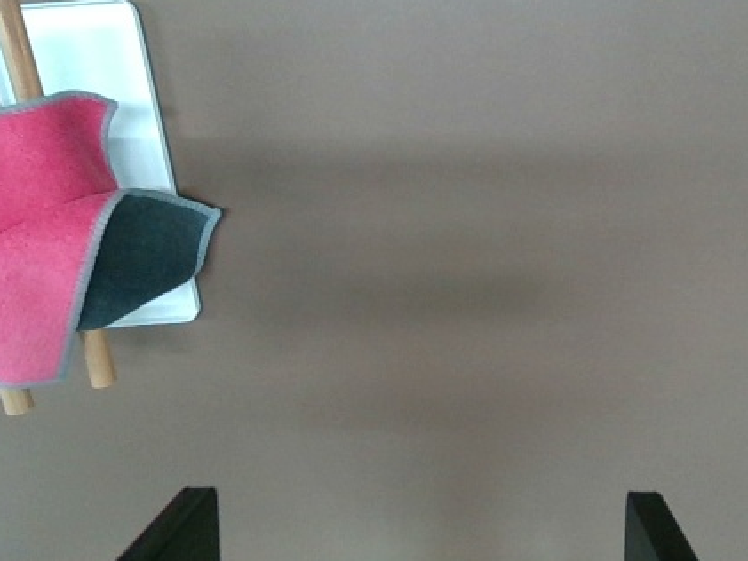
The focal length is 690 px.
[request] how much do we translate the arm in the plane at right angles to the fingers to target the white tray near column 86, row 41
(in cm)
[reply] left 25.6, up 17.5
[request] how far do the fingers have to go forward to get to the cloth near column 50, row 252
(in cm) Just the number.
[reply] 23.1
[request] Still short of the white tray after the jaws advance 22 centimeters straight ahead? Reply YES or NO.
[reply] YES
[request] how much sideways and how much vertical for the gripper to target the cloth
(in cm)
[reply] left 23.0, up 3.7
